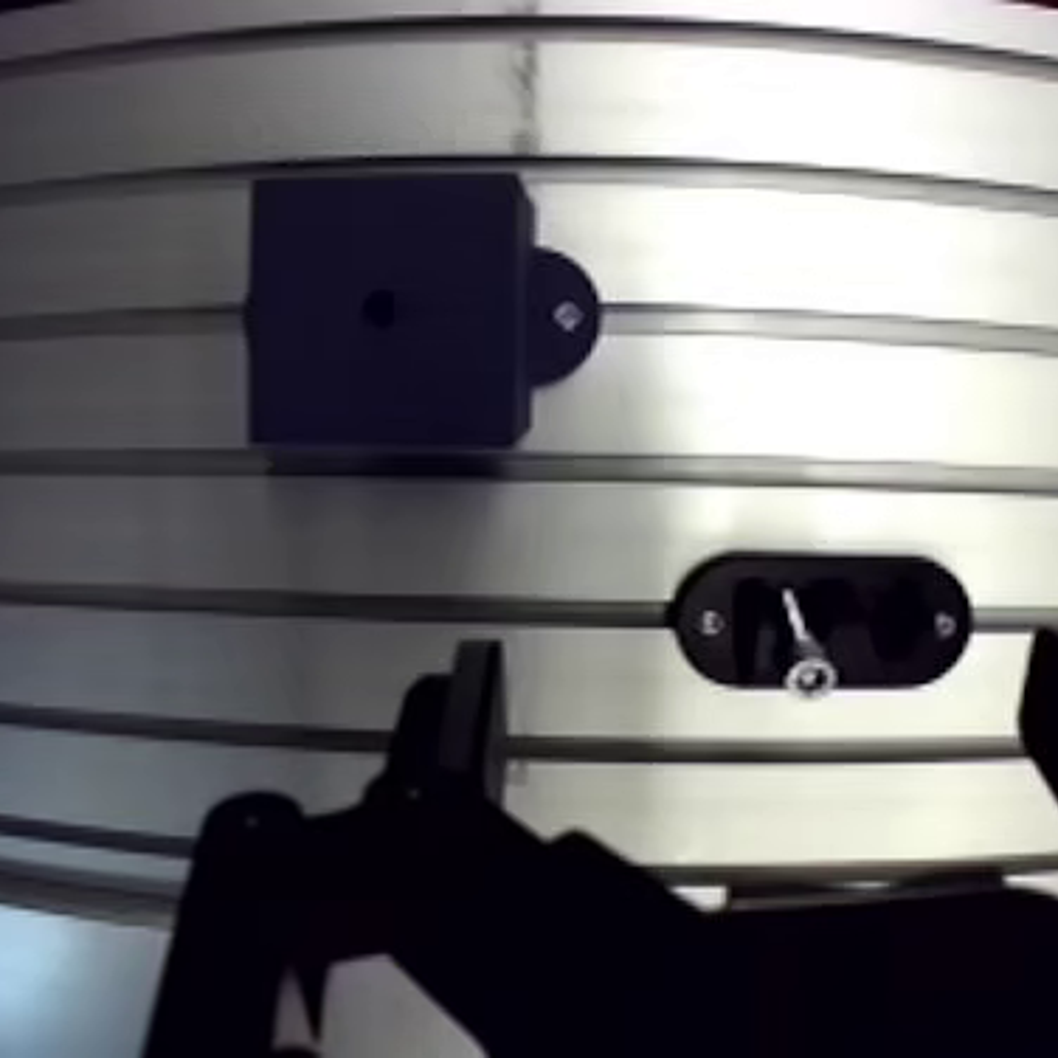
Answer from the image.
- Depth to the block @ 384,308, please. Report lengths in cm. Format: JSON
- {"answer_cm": 28.5}
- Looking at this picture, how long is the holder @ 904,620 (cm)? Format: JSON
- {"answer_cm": 10.5}
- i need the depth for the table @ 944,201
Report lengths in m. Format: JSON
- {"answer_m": 0.344}
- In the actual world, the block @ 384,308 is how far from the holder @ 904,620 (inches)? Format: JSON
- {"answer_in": 7.5}
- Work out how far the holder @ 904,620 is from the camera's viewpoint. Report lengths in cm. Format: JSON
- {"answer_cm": 34.3}
